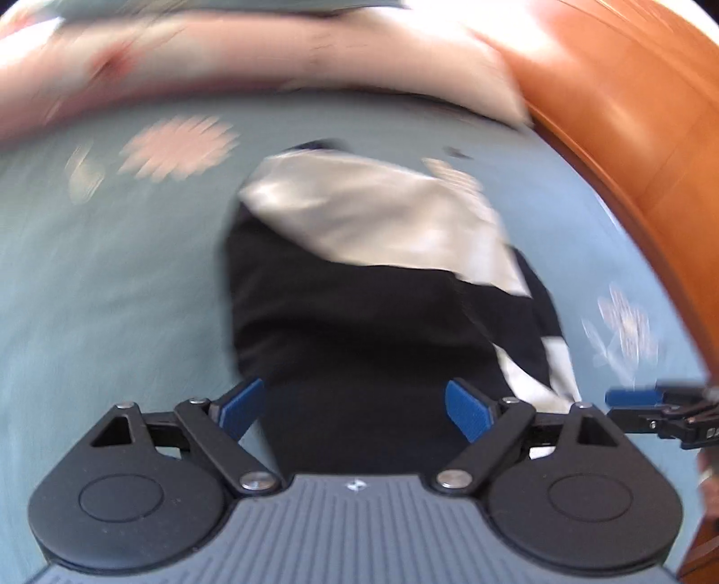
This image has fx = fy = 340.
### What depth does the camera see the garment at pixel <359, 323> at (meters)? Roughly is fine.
Maybe 0.22 meters.

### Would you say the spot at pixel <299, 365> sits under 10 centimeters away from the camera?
No.

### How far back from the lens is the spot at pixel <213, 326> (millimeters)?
The spot at pixel <213, 326> sits about 256 millimeters away.

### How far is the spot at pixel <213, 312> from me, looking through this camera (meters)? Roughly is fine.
That's 0.26 meters.

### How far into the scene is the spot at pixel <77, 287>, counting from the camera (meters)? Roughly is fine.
Around 0.24 meters.

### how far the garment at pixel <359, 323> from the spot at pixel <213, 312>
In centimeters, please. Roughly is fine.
It's about 13 centimeters.

